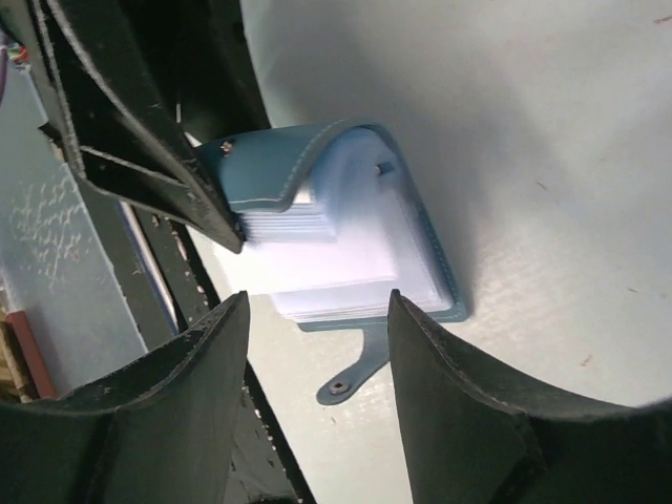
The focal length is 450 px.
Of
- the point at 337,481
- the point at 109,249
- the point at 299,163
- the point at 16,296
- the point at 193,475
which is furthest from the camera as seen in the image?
the point at 16,296

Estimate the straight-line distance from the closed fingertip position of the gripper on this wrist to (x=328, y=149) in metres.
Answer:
0.053

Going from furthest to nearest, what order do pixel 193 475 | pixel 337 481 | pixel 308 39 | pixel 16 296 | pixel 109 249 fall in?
pixel 16 296 → pixel 109 249 → pixel 337 481 → pixel 308 39 → pixel 193 475

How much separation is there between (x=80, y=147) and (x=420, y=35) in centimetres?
15.1

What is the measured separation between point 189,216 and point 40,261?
0.467 meters

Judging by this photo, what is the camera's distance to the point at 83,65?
0.164m

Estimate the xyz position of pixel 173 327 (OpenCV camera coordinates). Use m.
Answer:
(-0.135, 0.062, 0.372)

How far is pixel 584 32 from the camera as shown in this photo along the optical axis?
0.510 feet

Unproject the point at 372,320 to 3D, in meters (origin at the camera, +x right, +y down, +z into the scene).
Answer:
(0.017, 0.034, 0.222)

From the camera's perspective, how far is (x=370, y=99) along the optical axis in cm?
21.3

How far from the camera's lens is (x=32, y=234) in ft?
1.808

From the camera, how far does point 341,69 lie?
0.219 m

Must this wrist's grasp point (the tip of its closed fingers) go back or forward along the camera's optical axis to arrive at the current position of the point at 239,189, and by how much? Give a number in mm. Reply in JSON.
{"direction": "forward", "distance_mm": 19}

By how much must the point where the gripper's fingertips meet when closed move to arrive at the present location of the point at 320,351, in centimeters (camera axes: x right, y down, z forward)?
(-0.3, 4.3, 12.3)

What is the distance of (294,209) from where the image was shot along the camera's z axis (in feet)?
0.548

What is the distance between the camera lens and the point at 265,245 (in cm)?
19.4

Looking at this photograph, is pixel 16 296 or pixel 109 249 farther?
pixel 16 296

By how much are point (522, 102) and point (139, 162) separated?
156mm

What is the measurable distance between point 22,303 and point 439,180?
0.681m

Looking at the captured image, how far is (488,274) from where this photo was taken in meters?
0.196

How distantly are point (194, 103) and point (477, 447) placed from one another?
20.0 centimetres

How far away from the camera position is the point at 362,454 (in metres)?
0.269

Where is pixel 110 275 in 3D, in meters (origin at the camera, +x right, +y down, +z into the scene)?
(-0.217, 0.023, 0.428)

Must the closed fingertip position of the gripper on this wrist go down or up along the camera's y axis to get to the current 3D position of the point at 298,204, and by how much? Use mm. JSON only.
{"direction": "up", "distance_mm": 34}

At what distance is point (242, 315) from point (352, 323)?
0.106m

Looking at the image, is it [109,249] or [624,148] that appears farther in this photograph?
[109,249]
